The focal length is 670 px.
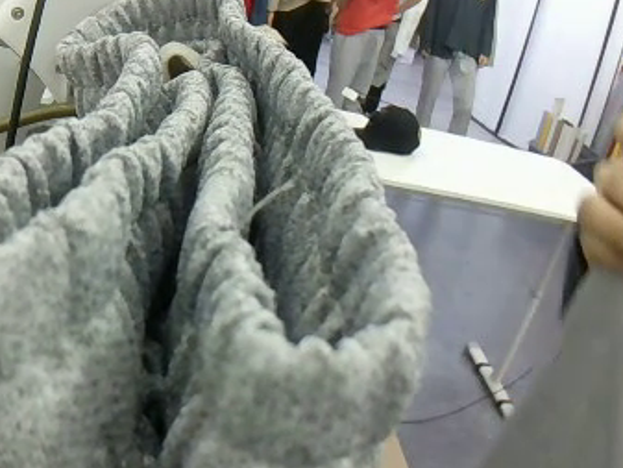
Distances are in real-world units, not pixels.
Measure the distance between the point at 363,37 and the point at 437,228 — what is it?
46.16 inches

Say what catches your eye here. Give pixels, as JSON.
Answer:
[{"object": "waistband", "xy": [171, 339]}]

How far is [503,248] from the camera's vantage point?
151.04 inches

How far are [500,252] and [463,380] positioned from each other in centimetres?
140.1

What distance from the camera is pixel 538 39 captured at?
18.115 feet

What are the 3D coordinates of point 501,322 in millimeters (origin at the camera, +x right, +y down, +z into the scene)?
(895, 402, 3037)

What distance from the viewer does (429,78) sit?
4.501m

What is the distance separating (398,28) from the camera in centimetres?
406.9

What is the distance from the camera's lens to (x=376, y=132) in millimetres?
1936

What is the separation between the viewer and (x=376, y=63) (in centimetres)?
395.9

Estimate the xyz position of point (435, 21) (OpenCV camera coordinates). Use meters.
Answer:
(0.845, -1.397, 4.258)

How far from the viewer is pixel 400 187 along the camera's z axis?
1.758 m

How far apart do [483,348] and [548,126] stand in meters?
2.667

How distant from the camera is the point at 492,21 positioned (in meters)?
4.409
